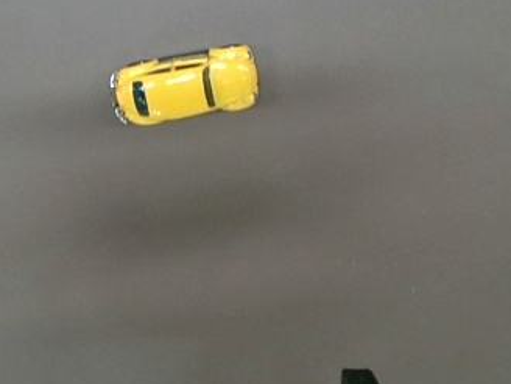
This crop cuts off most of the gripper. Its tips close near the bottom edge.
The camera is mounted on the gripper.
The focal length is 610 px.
finger-to-car gap	28.6 cm
